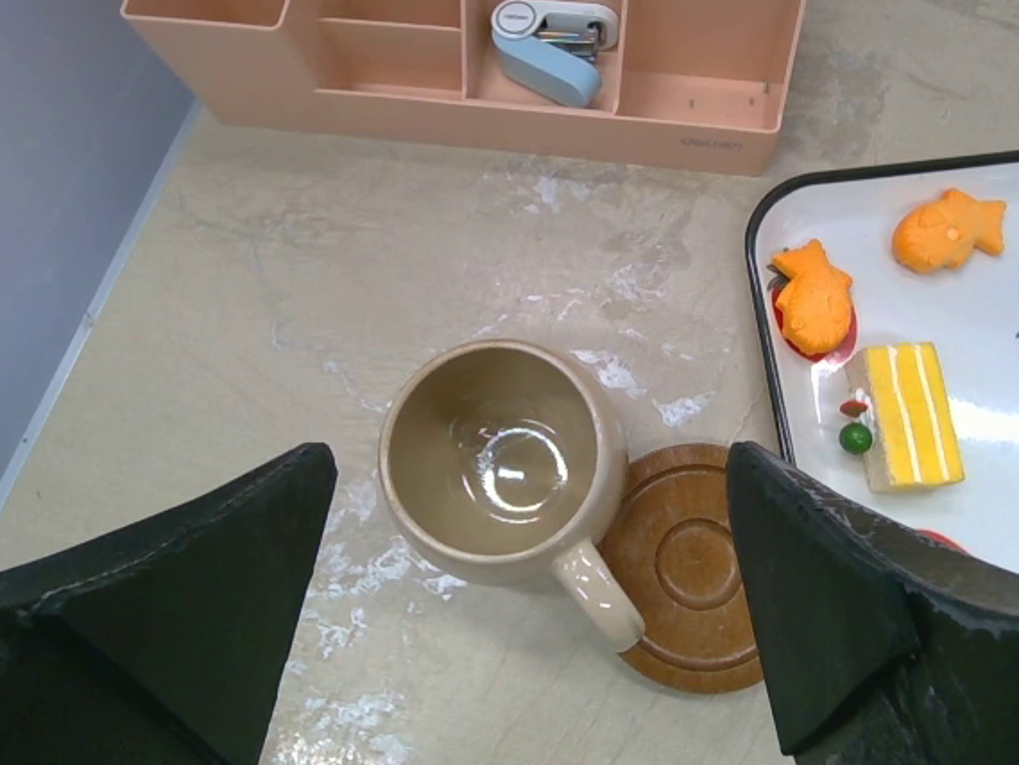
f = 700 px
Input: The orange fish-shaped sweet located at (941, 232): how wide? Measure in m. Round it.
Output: Probably around 0.04 m.
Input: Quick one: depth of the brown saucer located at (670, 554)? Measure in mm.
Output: It's roughly 322 mm from the lens.
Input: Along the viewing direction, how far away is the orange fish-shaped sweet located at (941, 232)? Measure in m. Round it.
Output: Depth: 0.34 m.
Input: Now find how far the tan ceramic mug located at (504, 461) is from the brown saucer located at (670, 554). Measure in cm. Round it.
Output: Looks like 9 cm.
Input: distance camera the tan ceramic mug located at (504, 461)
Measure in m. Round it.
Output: It's about 0.33 m away.
